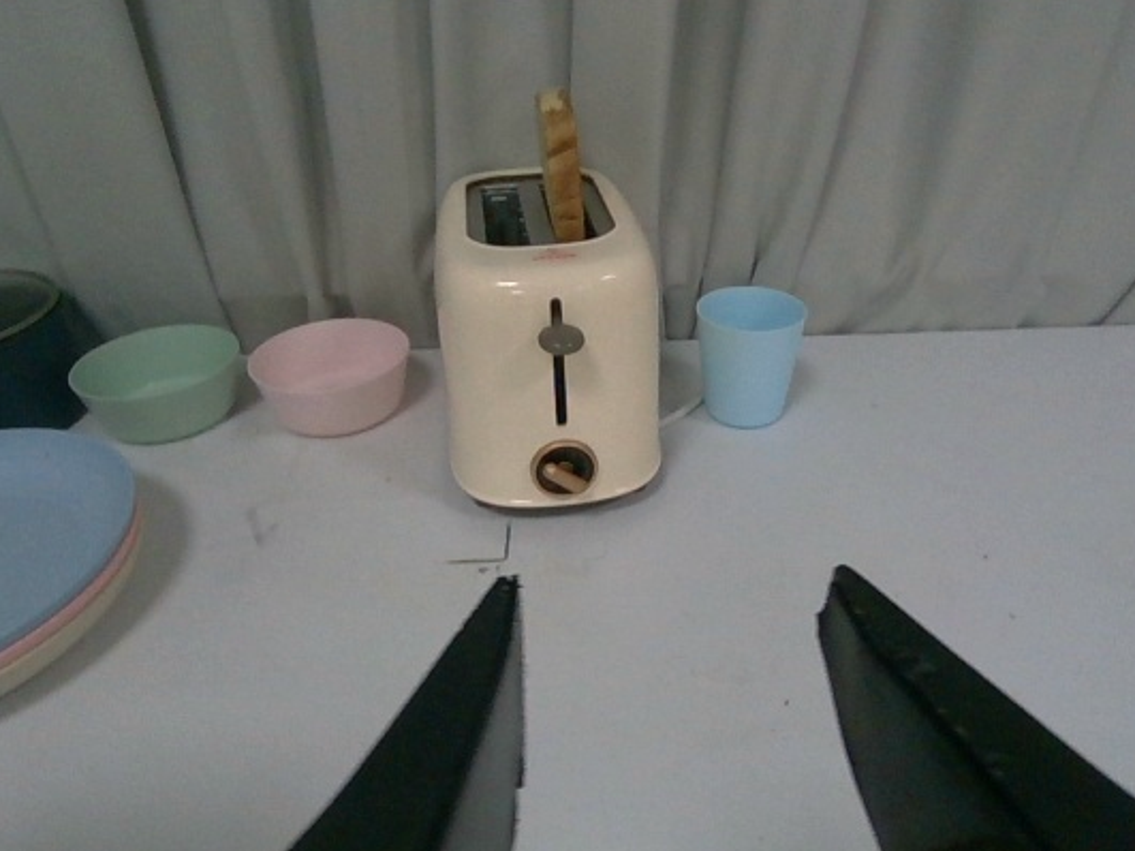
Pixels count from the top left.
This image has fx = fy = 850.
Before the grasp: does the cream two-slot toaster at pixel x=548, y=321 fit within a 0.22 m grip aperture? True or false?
True.

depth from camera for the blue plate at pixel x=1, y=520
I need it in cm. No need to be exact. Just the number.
52

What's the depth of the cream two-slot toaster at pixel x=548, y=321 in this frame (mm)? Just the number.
461

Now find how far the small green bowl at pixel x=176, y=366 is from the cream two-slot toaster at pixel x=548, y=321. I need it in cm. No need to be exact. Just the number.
37

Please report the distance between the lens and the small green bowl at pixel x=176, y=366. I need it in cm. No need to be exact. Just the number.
68

